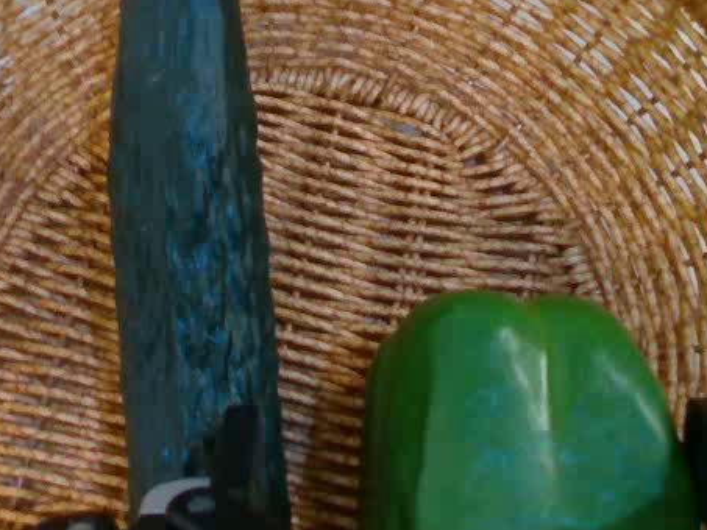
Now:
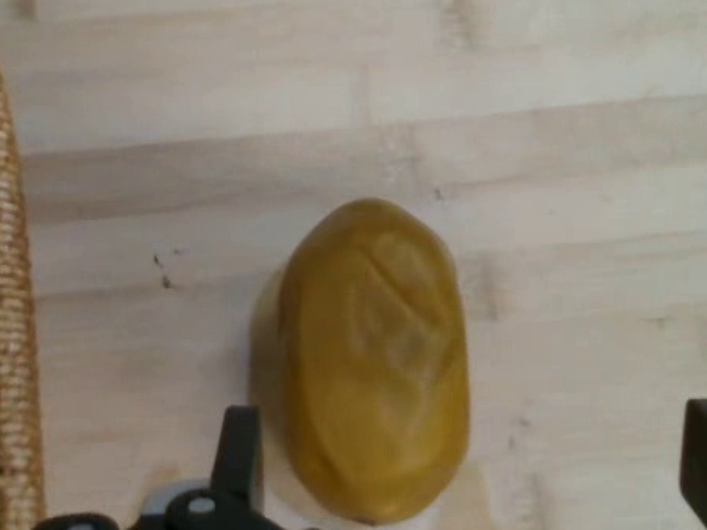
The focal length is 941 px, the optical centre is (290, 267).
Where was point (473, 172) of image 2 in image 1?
out of view
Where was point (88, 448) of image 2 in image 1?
out of view
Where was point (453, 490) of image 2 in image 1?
out of view
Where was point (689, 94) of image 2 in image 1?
out of view
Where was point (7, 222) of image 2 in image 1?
out of view
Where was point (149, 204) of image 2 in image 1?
out of view
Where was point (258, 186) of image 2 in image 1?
out of view
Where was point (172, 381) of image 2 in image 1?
out of view
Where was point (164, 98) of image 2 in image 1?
out of view
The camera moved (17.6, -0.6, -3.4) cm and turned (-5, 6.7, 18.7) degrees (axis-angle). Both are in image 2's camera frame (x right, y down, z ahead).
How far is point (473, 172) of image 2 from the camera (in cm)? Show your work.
Match in image 1: out of view, so can't triangulate
Estimated depth ~ 32.0 cm
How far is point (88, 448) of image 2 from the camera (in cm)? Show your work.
Match in image 1: out of view, so can't triangulate
Estimated depth ~ 29.0 cm
